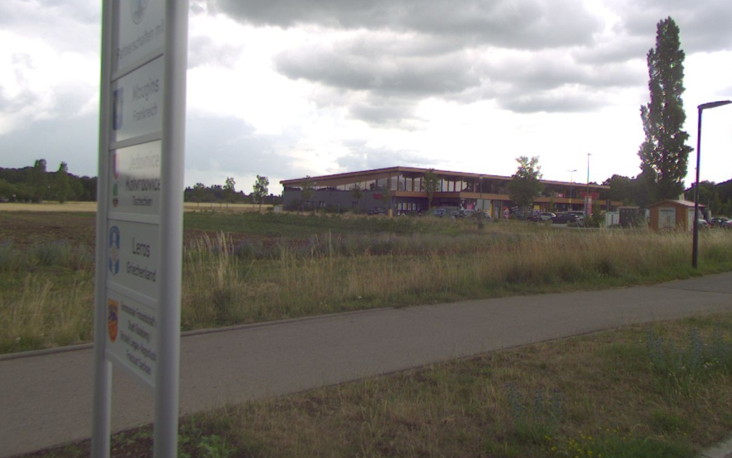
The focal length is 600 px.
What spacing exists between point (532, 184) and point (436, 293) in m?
53.5

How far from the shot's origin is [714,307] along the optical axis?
8.58m

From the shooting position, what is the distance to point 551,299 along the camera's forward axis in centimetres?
966

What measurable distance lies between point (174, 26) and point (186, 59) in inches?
4.9

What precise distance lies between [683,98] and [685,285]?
44.9 m

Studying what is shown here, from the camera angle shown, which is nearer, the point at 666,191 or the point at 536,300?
the point at 536,300

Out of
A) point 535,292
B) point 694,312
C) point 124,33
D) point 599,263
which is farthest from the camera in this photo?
point 599,263

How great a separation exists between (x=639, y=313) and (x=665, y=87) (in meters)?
49.5

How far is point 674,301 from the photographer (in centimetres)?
969

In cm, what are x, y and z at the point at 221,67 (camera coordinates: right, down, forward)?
(-56, -60, 228)

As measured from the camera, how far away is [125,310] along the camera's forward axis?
7.84 metres

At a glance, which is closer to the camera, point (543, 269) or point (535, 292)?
point (535, 292)

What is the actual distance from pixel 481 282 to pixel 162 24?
9176 mm

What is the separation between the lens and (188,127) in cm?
223

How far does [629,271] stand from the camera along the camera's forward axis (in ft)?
43.7

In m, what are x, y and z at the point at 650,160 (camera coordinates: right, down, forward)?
(24.51, -5.71, 52.00)

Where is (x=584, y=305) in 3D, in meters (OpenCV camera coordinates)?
(3.23, 1.09, 8.97)

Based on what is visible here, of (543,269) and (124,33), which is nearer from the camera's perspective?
(124,33)

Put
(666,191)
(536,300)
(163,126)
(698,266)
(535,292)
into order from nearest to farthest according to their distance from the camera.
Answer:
(163,126) < (536,300) < (535,292) < (698,266) < (666,191)

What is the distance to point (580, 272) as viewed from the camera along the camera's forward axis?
12.5m

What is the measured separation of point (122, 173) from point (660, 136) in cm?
5479

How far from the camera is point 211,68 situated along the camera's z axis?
2253 millimetres

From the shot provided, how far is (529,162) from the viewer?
2450 inches
